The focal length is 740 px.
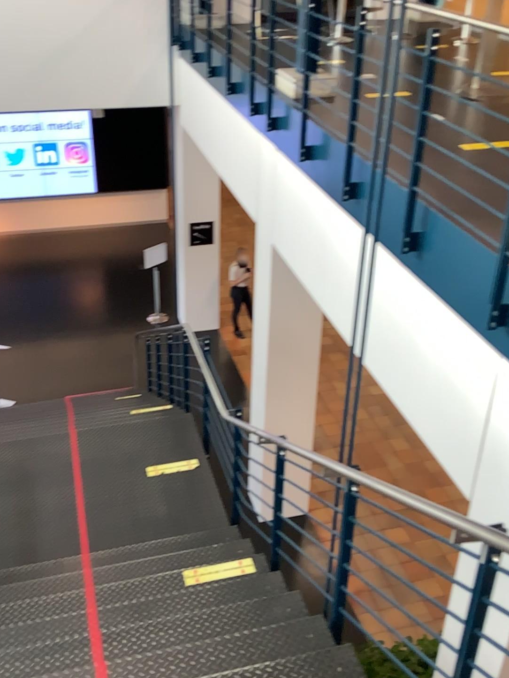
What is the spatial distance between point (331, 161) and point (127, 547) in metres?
2.82

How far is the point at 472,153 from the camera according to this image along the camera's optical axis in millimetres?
3341

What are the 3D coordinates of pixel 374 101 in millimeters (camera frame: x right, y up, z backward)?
(697, 1385, -4254)

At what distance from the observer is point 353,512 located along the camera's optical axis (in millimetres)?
3079

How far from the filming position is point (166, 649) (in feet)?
10.9

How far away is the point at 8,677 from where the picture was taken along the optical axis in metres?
3.25

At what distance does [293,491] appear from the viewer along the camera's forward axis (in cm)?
388

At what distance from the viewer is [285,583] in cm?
398

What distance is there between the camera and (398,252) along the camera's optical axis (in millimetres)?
4210

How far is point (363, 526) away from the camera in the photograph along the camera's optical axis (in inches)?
118

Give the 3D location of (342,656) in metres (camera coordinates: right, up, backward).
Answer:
(0.35, -1.25, -3.04)

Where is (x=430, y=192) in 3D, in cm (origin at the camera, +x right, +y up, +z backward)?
(91, 76, -384)

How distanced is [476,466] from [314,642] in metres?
1.22

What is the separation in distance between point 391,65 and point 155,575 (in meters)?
3.08

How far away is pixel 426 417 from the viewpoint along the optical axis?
14.4 feet
